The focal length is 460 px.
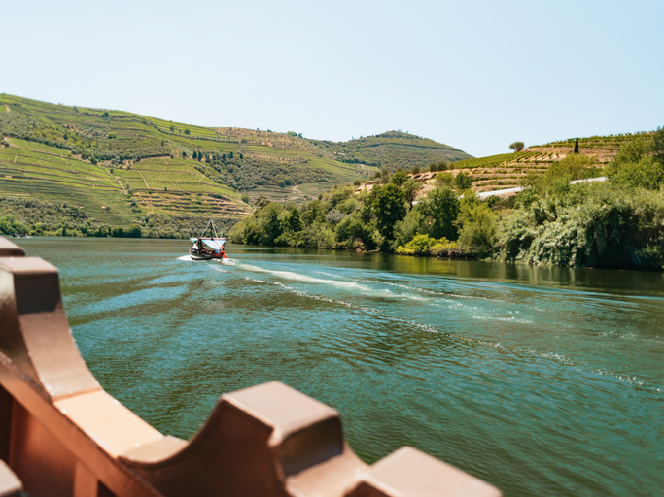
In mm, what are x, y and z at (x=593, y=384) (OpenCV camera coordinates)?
(5563, 2912, 9895)

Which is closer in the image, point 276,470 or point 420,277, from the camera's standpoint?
point 276,470

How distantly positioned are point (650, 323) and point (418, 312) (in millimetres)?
7761

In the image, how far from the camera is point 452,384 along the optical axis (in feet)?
31.9

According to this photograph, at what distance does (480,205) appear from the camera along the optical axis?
62399mm

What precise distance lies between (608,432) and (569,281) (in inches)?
954

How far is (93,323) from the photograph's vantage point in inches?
579

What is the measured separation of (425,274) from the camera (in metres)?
32.9

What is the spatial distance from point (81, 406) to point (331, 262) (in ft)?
142

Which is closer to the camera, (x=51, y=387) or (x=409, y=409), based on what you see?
(x=51, y=387)

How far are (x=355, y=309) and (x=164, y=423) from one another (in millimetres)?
11700

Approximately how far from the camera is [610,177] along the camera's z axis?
5172 cm

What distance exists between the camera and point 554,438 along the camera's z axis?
7.38 meters

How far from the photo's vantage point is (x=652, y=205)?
3854 centimetres

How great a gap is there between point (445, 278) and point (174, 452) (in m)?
30.1

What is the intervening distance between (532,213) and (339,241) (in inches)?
1379

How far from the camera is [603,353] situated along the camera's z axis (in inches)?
481

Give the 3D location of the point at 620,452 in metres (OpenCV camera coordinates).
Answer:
(4.34, 3.08, 7.00)

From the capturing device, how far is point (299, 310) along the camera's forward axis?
715 inches

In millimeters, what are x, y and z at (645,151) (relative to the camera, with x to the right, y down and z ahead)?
(40605, -12550, 60556)

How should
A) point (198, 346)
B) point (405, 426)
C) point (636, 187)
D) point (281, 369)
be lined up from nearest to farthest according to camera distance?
point (405, 426), point (281, 369), point (198, 346), point (636, 187)

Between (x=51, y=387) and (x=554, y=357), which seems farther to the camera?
(x=554, y=357)

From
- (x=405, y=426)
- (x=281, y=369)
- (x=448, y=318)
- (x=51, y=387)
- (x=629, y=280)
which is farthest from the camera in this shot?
(x=629, y=280)
